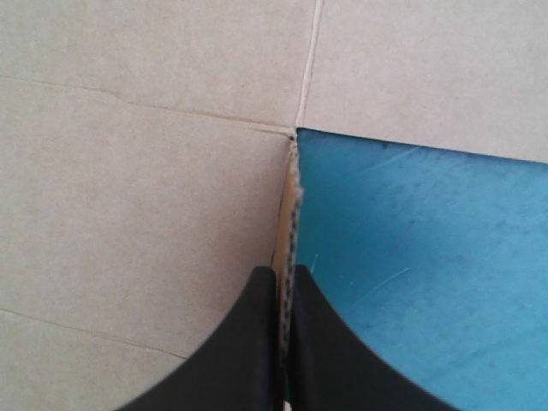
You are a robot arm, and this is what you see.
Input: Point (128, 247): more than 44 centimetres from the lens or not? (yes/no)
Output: No.
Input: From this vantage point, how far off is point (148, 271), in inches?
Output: Point (148, 271) sits about 7.1 inches away.
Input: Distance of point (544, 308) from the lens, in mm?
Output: Maybe 161 millimetres.
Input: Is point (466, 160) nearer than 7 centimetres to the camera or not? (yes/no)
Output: No.
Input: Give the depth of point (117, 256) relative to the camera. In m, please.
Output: The depth is 0.182 metres.
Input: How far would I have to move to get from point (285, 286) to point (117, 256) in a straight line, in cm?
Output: About 10.4 centimetres, straight-line.
